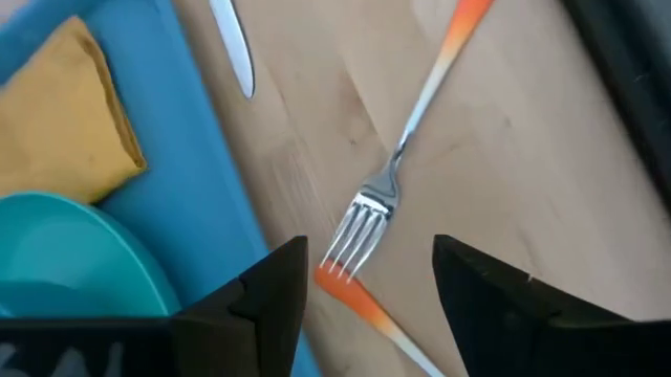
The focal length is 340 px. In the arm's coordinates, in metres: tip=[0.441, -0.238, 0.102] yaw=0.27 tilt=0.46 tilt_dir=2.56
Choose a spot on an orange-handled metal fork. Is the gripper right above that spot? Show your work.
Orange-handled metal fork: pixel (381, 189)
Where the gripper would land: (405, 219)
Error right in the image ≈ -0.014 m
Error up in the image ≈ 0.017 m
Image right, in the arm's axes = (cos(yaw), sin(yaw)) = (cos(0.27), sin(0.27)) = (0.964, 0.267)
Image up, in the arm's axes = (-sin(yaw), cos(yaw)) = (-0.267, 0.964)
Move = error right * image right + error up * image up = -0.014 * (0.964, 0.267) + 0.017 * (-0.267, 0.964) = (-0.018, 0.013) m
Target = tip + move = (0.441, -0.238) + (-0.018, 0.013) = (0.423, -0.225) m
Distance to move = sqrt((-0.018)^2 + 0.013^2) = 0.022 m
Lined up (within 0.02 m)? 0.022 >= 0.02, so no
